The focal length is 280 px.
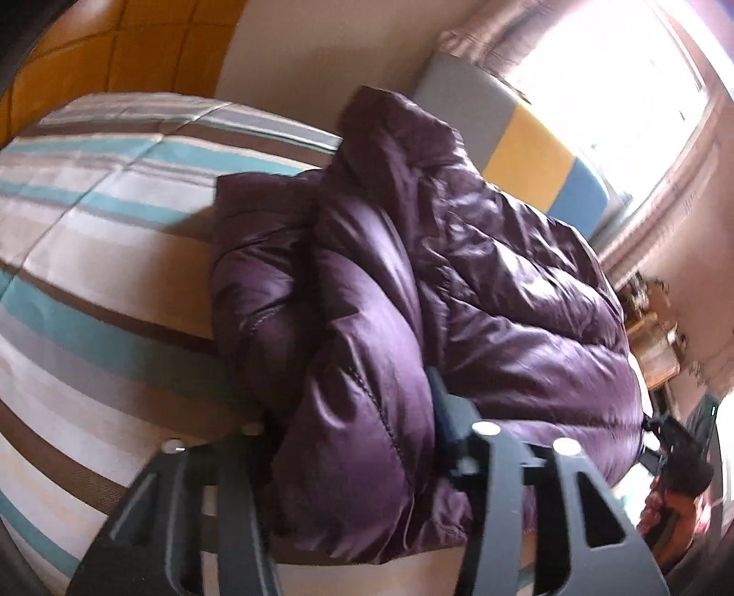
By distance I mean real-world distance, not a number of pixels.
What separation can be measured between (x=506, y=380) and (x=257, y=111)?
437 mm

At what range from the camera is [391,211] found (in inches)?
5.20

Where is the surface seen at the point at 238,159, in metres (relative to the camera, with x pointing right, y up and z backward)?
(-0.121, 0.139, -0.223)

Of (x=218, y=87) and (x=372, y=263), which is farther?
(x=218, y=87)

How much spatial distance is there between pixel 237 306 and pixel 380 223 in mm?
71

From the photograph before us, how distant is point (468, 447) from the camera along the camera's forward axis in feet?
0.24

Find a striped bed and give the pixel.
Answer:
(92, 239)

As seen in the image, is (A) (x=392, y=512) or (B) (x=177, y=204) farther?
(B) (x=177, y=204)

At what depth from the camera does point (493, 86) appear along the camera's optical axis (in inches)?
28.73

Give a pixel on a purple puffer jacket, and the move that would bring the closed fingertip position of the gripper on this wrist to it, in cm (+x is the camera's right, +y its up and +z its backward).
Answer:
(458, 274), offset (5.2, 5.2, -2.1)

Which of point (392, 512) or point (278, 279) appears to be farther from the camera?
point (278, 279)

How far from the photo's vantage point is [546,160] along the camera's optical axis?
2.872ft

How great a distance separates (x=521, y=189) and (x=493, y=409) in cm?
113.8

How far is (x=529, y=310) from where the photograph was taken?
0.509 feet

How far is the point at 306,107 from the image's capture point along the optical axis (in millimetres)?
1059

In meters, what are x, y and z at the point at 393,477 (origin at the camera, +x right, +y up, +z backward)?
(0.009, -0.054, -0.077)

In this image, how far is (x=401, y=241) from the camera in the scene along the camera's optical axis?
13.3 centimetres

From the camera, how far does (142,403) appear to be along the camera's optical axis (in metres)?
0.09

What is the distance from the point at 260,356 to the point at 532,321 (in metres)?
0.15
